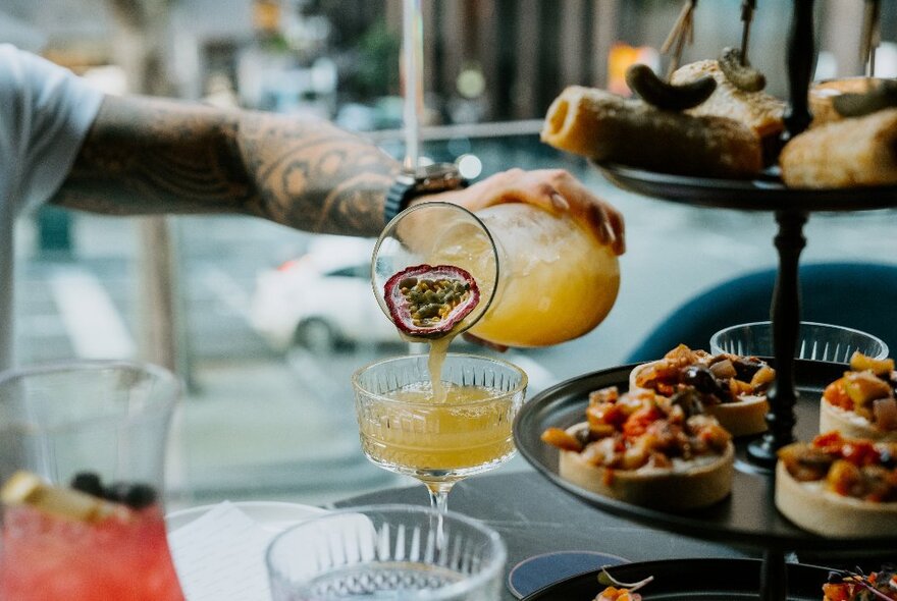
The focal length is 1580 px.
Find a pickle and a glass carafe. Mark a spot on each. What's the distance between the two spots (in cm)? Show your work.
Pickle: pixel (667, 90), depth: about 73.7 cm
Glass carafe: pixel (509, 268), depth: about 92.4 cm
Gap across the image: about 10.4 cm
Depth gap = 92.4 - 73.7 = 18.7 cm
Distance = sqrt(gap across the image^2 + depth gap^2) = sqrt(10.4^2 + 18.7^2) = 21.4 cm
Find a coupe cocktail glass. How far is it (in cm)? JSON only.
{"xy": [435, 421], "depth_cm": 88.0}
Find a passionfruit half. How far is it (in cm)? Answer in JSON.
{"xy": [430, 298], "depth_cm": 88.8}
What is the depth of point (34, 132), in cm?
128.9
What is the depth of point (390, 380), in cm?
93.7
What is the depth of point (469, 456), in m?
0.89
